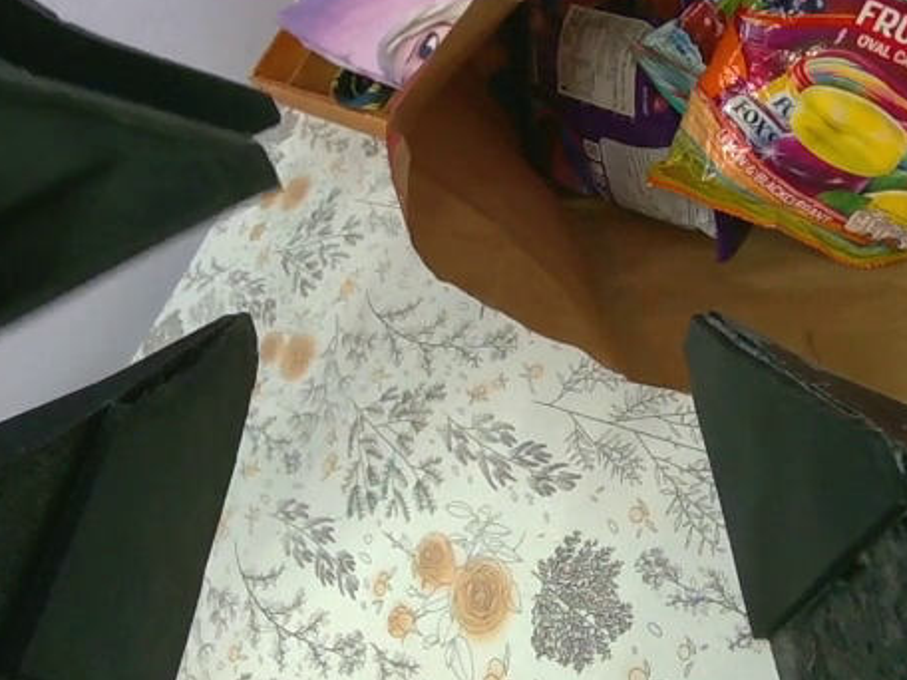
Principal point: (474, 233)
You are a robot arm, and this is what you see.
If the gripper's fingertips are the origin and the axes are the camera's (x right, y down, z forward), what are the packet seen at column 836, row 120's coordinates in cm? (15.5, -6.7, 18.1)
